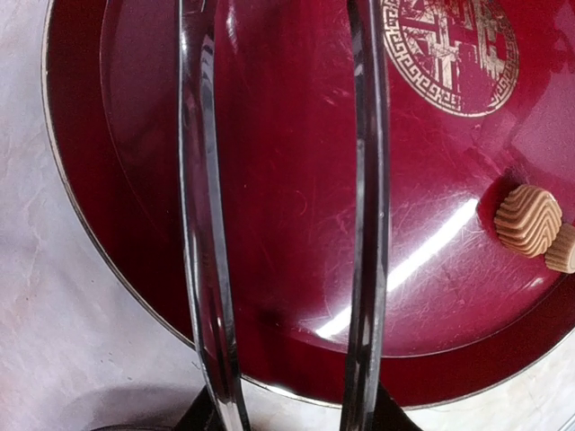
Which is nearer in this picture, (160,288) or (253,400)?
(160,288)

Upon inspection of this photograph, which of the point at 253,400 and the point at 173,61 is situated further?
the point at 253,400

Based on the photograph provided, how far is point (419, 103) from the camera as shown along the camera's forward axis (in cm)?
10.6

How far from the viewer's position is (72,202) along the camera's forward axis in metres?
0.081

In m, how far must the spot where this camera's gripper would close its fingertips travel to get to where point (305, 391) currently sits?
0.013

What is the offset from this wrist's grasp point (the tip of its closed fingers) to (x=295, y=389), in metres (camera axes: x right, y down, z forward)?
(0.001, 0.010, 0.005)

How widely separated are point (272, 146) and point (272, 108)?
0.044 feet

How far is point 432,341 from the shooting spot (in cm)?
12.5

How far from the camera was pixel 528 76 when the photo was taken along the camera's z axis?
0.106 metres

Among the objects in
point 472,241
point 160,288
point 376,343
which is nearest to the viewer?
point 376,343

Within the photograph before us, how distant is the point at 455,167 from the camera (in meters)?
0.112

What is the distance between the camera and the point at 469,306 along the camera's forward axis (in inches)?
4.87

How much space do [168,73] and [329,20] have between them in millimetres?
61

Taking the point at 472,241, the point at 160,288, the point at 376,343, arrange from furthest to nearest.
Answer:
the point at 472,241 > the point at 160,288 > the point at 376,343

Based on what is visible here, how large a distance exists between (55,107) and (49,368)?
0.133m

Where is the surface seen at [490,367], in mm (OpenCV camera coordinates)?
(93, 69, 113)

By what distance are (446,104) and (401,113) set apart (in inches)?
0.81

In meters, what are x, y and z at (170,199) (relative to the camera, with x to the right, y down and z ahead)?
(-0.042, -0.006, 0.107)

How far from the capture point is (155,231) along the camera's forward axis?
10.7 cm

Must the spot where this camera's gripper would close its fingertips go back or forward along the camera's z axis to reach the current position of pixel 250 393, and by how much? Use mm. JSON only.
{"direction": "forward", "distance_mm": 34}

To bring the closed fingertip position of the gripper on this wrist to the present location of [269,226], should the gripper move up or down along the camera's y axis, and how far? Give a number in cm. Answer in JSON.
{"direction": "up", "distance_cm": 4.7}

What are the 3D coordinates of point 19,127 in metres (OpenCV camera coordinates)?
(-0.116, -0.039, 0.099)

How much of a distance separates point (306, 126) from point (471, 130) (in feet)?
0.218

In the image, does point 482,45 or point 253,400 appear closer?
point 482,45

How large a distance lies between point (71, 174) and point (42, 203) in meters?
0.045

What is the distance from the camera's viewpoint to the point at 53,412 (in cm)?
12.6

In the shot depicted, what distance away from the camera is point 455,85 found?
4.14 inches
